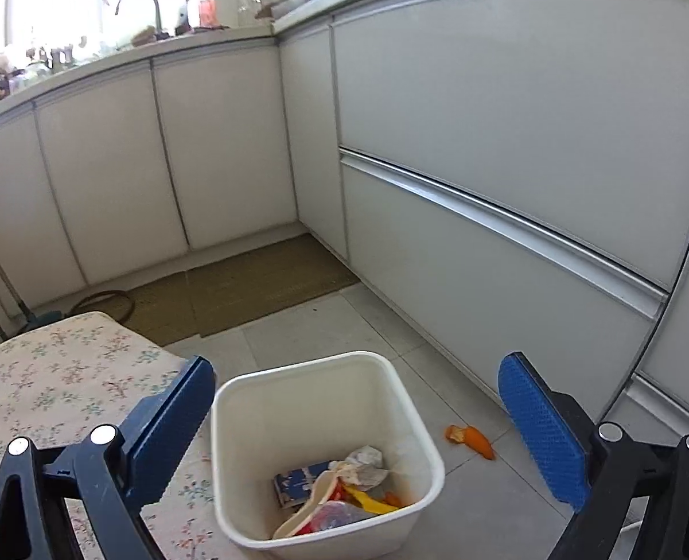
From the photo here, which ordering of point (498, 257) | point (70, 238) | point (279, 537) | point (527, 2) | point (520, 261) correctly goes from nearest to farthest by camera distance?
point (527, 2), point (279, 537), point (520, 261), point (498, 257), point (70, 238)

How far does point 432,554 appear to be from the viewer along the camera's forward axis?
0.415 m

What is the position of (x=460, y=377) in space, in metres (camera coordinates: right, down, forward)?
(0.249, 0.212, 0.716)

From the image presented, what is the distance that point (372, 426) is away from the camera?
500 mm

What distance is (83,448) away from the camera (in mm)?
57

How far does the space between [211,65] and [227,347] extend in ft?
2.690

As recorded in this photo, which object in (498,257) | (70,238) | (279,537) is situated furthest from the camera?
(70,238)

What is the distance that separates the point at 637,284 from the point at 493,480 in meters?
0.416

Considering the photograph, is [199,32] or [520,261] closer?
[520,261]

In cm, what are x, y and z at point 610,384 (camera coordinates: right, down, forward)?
(33.0, 13.6, 33.8)

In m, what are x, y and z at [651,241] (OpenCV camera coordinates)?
(0.305, -0.034, 0.252)

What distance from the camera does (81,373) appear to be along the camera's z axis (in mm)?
426

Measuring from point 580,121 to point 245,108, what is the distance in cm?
97.5

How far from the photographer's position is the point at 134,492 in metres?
0.056

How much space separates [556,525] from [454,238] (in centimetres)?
53.0

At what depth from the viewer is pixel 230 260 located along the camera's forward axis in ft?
3.980

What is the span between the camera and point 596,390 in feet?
1.180

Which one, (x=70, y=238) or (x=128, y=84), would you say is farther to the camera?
(x=70, y=238)

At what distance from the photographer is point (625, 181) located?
262mm

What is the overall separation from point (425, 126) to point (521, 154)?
0.617 ft

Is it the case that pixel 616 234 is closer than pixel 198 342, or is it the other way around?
pixel 616 234

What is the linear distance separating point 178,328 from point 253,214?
47.2 cm

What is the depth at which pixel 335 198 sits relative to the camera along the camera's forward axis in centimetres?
91.5
